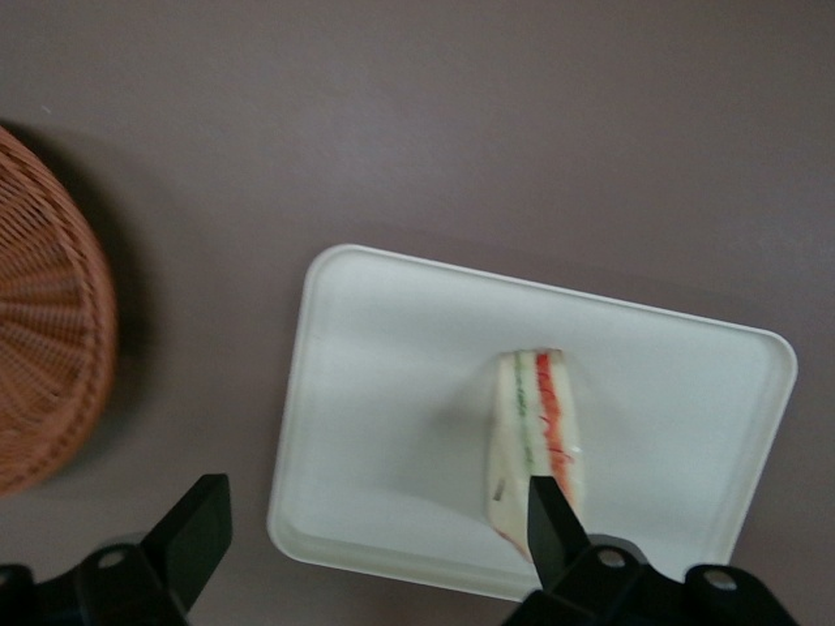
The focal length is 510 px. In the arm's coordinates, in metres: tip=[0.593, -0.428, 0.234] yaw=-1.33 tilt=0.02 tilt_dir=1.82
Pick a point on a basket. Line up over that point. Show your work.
Basket: at (46, 313)
Where the gripper would land: (408, 338)
Gap right in the image ≈ -0.270 m
Gap up in the image ≈ 0.024 m
Image right, in the arm's axes = (cos(yaw), sin(yaw)) = (cos(-1.33), sin(-1.33)) = (0.238, -0.971)
Image up, in the arm's axes = (-sin(yaw), cos(yaw)) = (0.971, 0.238)
Move = gap right * image right + gap up * image up = -0.270 * (0.238, -0.971) + 0.024 * (0.971, 0.238) = (-0.041, 0.268) m
Goal = tip + move = (0.593, -0.428) + (-0.041, 0.268) = (0.552, -0.160) m
Distance to move = sqrt((-0.041)^2 + 0.268^2) = 0.271 m
Lined up already (within 0.02 m)? 0.271 >= 0.02, so no
